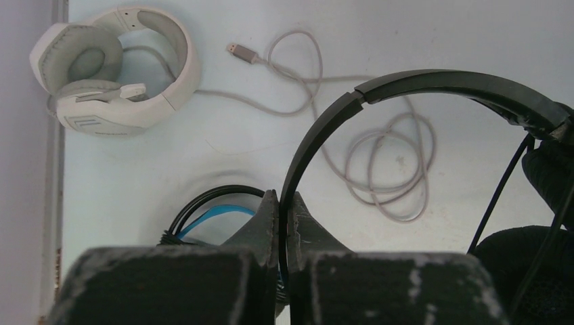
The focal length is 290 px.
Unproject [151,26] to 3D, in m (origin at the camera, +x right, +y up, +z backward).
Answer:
(-0.208, 0.207, -0.437)

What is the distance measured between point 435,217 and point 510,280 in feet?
0.81

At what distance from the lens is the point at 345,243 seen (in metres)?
0.39

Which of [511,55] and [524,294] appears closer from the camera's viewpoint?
[524,294]

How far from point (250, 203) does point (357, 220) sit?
5.82 inches

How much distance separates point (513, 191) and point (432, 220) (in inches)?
4.36

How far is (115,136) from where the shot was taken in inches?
17.41

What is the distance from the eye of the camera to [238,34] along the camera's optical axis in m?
0.45

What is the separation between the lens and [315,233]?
91 millimetres

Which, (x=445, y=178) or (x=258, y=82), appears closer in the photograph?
(x=445, y=178)

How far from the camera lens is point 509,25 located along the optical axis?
40.7cm

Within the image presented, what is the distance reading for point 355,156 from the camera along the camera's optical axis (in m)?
0.40

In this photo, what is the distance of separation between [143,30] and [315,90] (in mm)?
296

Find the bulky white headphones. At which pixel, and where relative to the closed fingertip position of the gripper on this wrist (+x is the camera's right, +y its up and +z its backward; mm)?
(115, 67), offset (-262, 164, -290)

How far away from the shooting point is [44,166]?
0.48 metres

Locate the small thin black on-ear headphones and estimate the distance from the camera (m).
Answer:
(406, 84), 0.099 m

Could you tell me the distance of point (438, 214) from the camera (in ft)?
1.24

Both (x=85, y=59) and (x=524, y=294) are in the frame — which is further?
(x=85, y=59)

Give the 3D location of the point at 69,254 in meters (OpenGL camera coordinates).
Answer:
(-0.323, -0.134, -0.423)
